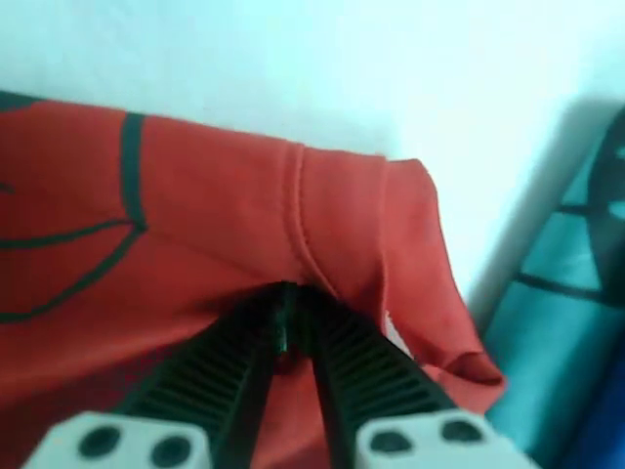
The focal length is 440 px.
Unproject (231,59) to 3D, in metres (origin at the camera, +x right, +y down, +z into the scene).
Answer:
(-0.021, -0.041, 0.103)

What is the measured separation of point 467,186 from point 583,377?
2.07 inches

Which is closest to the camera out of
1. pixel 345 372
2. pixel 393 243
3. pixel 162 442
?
pixel 162 442

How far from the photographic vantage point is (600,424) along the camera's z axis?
0.10 meters

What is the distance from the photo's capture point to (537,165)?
0.11 m

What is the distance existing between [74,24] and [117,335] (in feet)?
0.25

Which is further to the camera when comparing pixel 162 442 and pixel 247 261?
pixel 247 261

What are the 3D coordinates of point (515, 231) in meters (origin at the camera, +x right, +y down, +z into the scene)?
(0.051, -0.001, 0.116)

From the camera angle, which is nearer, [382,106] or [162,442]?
[162,442]

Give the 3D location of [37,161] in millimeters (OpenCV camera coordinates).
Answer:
(-67, -17, 104)

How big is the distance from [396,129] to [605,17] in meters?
0.05

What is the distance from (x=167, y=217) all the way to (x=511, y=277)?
0.09 metres

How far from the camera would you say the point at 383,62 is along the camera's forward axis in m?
0.10

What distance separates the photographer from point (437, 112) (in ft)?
0.35

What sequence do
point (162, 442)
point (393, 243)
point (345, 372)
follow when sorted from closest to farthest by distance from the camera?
point (162, 442) < point (345, 372) < point (393, 243)

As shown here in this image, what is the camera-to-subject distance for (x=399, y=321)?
11.9cm

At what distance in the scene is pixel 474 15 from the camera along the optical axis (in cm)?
10.0

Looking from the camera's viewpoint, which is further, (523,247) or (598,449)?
(523,247)

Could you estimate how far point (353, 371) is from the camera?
93mm

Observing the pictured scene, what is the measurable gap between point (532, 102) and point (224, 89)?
0.07 m

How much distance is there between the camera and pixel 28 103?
0.337 ft

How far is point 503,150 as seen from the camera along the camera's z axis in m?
0.11

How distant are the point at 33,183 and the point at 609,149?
0.436ft
